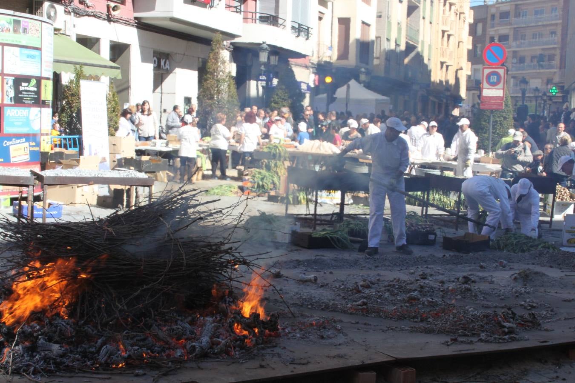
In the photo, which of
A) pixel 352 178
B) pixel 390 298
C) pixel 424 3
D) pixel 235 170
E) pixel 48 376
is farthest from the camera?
pixel 424 3

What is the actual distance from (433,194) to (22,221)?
10.7 meters

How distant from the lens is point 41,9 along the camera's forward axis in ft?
60.2

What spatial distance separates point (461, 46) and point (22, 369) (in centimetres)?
6932

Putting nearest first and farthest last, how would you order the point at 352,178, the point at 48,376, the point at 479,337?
the point at 48,376
the point at 479,337
the point at 352,178

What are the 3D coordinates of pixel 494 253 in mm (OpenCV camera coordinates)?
(3174, 949, 10211)

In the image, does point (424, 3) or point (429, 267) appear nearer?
point (429, 267)

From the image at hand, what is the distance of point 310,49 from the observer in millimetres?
34969

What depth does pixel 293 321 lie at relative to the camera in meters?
5.61

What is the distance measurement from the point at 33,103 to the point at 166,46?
1434cm

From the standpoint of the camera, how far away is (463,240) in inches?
405

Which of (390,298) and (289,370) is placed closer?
(289,370)

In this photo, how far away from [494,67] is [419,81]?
40823 millimetres

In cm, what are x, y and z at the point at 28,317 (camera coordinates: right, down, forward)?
(-180, 88, 463)

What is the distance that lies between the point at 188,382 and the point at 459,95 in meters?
69.0

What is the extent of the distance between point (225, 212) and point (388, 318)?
5.83 feet

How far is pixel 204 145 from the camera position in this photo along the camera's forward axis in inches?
765

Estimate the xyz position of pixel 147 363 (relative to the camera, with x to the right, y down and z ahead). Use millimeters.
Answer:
(-913, 1120, 4336)

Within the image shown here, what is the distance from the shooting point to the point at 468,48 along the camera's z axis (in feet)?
234

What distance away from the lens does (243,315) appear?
5.09 metres

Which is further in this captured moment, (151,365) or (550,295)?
(550,295)

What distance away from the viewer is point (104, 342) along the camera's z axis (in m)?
4.43

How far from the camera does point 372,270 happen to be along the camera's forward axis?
333 inches
